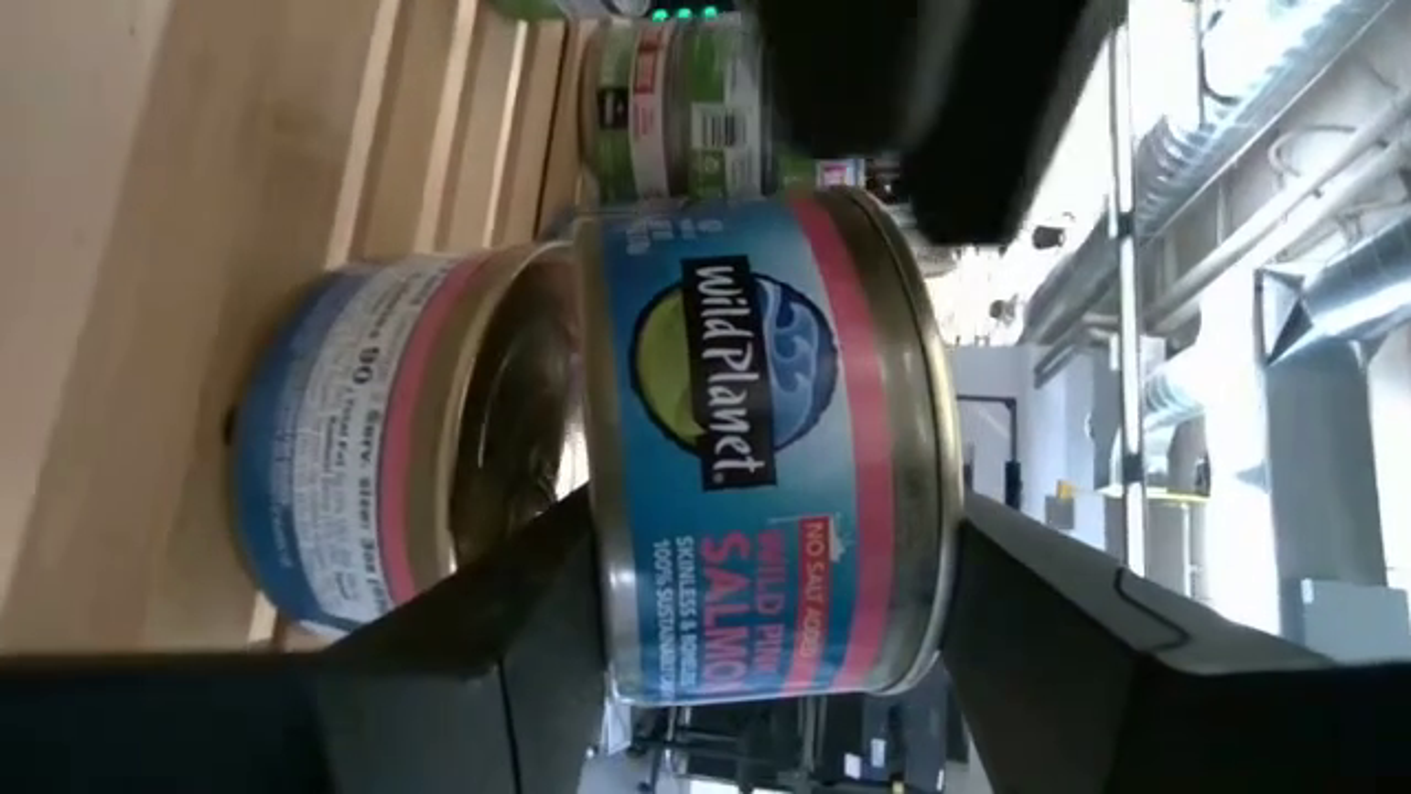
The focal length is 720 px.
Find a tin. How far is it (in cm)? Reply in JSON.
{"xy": [777, 428], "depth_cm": 8.5}
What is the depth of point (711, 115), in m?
0.23
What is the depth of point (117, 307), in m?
0.10
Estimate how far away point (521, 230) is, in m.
0.21
